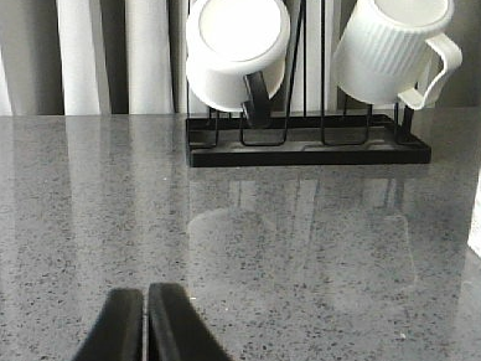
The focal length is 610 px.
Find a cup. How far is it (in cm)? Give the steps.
Pixel: (399, 20)
Edges: (350, 19), (458, 65)
Apparent span = √((458 − 350)² + (65 − 19)²) = 117 px
Real span ≈ 9.7 cm
Distance = focal length × real span ÷ apparent span = 610 × 9.7 ÷ 117 = 50.6 cm
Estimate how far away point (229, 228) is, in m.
0.446
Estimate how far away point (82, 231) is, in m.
0.449
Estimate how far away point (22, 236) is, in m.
0.446
